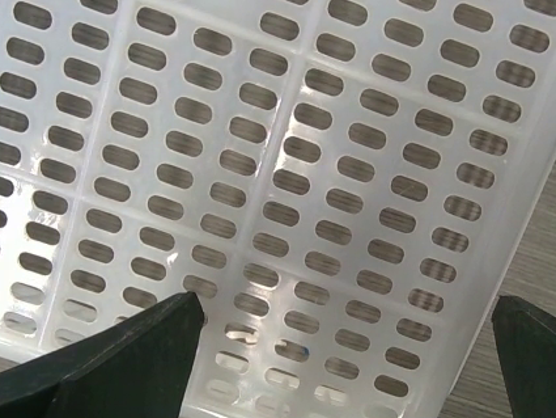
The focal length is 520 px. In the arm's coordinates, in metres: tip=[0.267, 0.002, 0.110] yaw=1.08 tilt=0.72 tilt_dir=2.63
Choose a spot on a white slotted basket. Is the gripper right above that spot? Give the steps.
White slotted basket: pixel (268, 121)
Spot straight below the gripper: (345, 303)
Error right in the picture ≈ -0.021 m
Error up in the picture ≈ 0.052 m
Picture right, in the arm's axes = (cos(yaw), sin(yaw)) = (cos(1.08), sin(1.08)) = (0.471, 0.882)
Picture up, in the arm's axes = (-sin(yaw), cos(yaw)) = (-0.882, 0.471)
Move = error right × picture right + error up × picture up = -0.021 × (0.471, 0.882) + 0.052 × (-0.882, 0.471) = (-0.056, 0.006) m
New position = tip + move = (0.267, 0.002) + (-0.056, 0.006) = (0.211, 0.008) m
Length of the move = √((-0.056)² + 0.006²) = 0.056 m
Lined up (within 0.02 m)? 0.056 ≥ 0.02, so no
